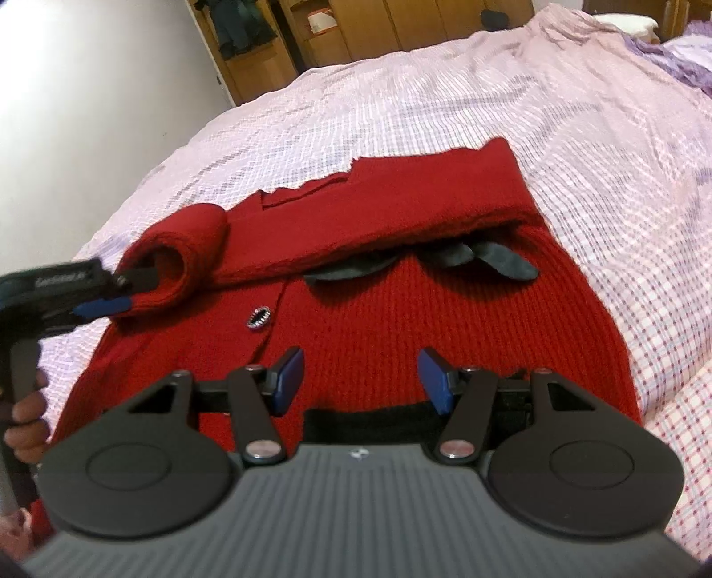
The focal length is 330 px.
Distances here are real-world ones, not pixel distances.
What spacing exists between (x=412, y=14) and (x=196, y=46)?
7.298 ft

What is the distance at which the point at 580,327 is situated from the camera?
14.4 centimetres

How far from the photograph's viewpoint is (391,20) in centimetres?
205.0

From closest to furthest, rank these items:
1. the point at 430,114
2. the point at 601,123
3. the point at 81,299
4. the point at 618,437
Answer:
1. the point at 618,437
2. the point at 81,299
3. the point at 601,123
4. the point at 430,114

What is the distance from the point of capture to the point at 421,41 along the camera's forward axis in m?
2.149

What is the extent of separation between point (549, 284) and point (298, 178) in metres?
0.366

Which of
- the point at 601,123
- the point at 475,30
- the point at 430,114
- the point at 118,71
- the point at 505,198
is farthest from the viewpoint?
the point at 475,30

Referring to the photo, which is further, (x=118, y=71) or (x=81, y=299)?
(x=118, y=71)

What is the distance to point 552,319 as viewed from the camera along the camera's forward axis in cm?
15.9

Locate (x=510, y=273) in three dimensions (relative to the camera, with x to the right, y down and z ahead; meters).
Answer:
(0.092, -0.003, 0.189)

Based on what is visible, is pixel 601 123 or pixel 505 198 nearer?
pixel 505 198

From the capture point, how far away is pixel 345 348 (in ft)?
0.652

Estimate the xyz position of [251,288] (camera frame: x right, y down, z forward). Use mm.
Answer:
(-95, 10, 279)

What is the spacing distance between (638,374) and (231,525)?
17.3cm

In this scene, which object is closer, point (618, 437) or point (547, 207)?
point (618, 437)

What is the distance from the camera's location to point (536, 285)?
0.180m

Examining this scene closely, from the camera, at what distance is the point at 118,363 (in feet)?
0.835

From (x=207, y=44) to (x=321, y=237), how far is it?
382.3cm

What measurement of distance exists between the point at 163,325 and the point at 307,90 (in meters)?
1.010

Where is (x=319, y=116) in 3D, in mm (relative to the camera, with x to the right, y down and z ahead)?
(-93, -363, 682)

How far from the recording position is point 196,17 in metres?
2.390

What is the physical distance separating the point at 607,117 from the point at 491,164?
0.249m

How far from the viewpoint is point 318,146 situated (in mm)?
501
